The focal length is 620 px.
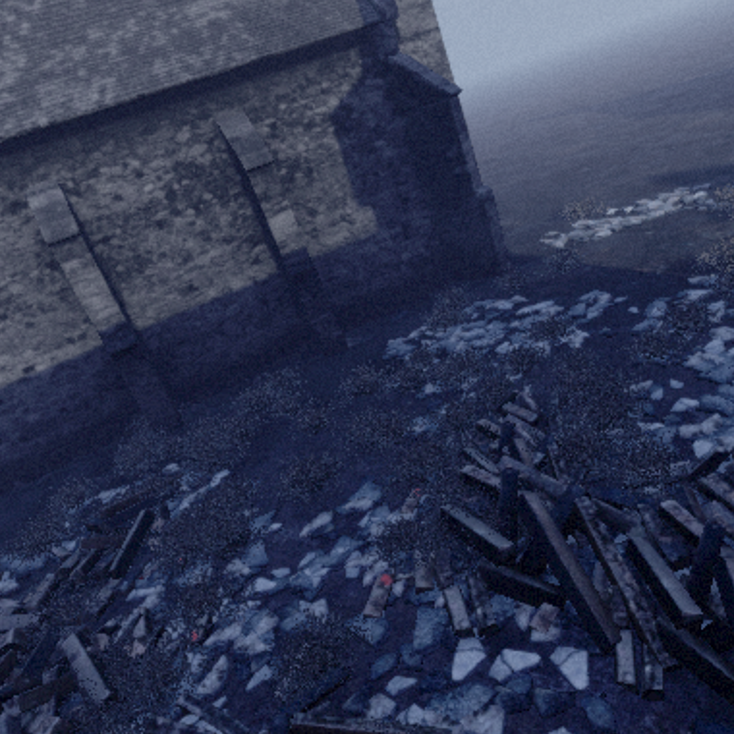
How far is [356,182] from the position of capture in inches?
630

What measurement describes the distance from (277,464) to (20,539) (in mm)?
4803

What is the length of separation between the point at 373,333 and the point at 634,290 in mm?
6542

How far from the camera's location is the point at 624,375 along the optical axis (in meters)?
9.29

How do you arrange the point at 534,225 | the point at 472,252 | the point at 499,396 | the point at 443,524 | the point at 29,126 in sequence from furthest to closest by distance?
the point at 534,225, the point at 472,252, the point at 29,126, the point at 499,396, the point at 443,524

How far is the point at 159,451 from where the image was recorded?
1394 centimetres

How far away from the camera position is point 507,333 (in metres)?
12.9

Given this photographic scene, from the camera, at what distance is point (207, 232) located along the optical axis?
15176mm

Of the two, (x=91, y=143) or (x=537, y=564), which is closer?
(x=537, y=564)

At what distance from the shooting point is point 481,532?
22.9ft

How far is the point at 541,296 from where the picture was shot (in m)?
14.2

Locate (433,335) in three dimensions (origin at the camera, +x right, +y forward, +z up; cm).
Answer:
(158, 1398, 74)

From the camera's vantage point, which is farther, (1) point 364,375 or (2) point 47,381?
(2) point 47,381

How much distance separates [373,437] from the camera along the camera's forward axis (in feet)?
33.8

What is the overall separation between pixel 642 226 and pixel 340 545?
41.1ft

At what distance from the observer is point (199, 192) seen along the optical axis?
48.9 ft

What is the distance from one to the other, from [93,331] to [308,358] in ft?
16.3

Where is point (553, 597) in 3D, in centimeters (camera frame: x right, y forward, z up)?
(193, 620, -236)

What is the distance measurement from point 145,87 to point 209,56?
1.58 meters

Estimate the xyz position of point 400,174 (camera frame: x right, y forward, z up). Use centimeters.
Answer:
(97, 1631, 512)

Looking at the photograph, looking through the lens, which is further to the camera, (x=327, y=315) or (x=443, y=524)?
(x=327, y=315)

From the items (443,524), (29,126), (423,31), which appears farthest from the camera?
(423,31)

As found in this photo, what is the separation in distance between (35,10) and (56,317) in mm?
6698
